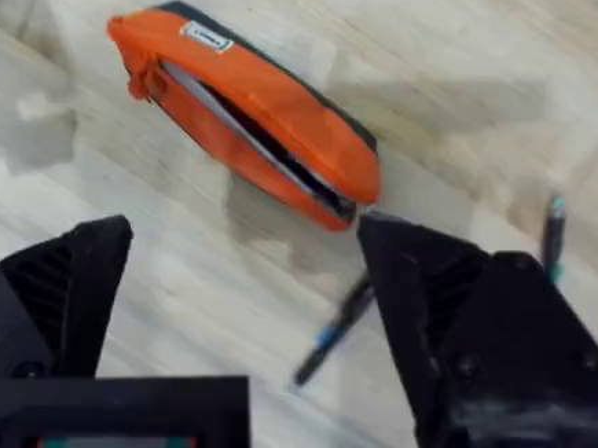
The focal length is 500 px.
The width of the bag is 8.6 cm.
The real-world length of the bag comes to approximately 22.6 cm.
